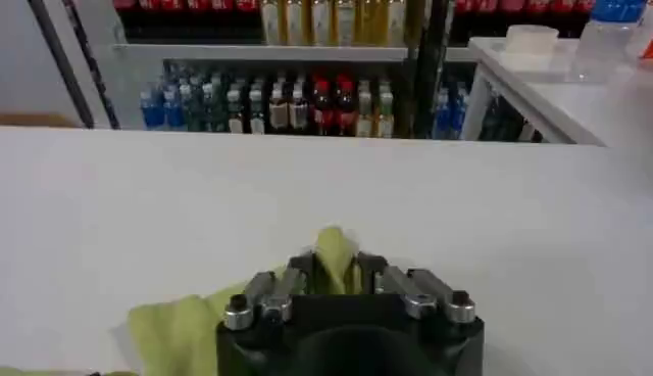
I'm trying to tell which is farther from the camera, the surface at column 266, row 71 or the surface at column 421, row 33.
the surface at column 266, row 71
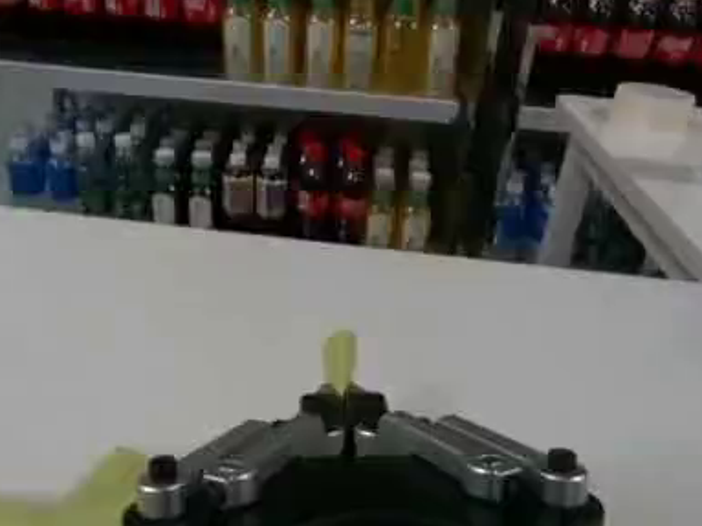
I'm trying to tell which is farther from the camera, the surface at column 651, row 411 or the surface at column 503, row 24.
the surface at column 503, row 24
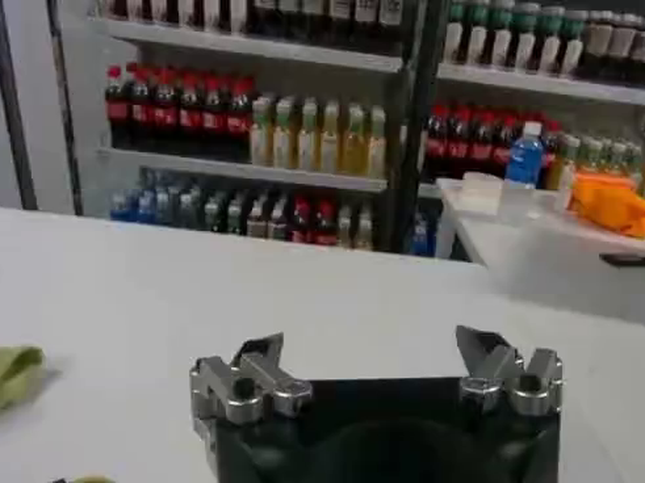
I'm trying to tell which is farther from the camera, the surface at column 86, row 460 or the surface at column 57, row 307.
the surface at column 57, row 307
